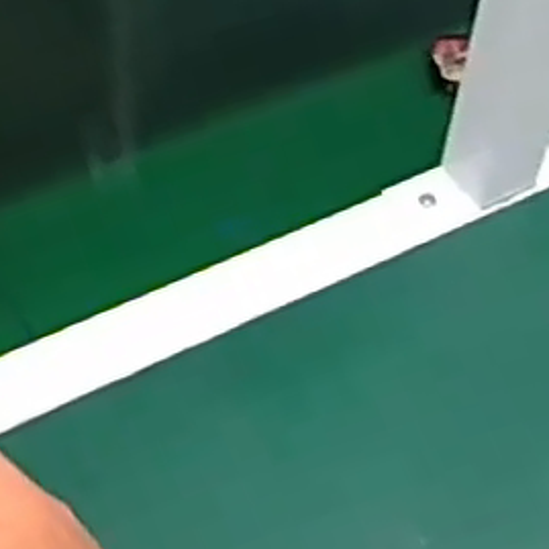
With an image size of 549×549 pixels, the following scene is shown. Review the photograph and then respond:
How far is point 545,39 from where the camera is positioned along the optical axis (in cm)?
59.8

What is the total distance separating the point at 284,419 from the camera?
60.5cm

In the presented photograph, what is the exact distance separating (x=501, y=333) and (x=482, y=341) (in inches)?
0.41

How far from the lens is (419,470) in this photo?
59.0 cm

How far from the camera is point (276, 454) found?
0.604 m

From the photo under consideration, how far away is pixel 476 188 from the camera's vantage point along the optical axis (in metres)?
0.663

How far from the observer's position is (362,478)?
0.594m

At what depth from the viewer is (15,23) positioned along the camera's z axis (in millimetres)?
930

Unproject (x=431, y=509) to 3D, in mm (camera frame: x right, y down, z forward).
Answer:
(77, 115, 587)

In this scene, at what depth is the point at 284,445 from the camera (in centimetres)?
60.3

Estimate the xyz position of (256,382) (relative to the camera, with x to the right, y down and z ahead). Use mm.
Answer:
(-9, 55, 609)

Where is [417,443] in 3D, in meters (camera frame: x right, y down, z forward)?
(0.071, 0.084, 0.594)

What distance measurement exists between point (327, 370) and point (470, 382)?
0.071m

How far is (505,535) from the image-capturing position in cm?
57.7
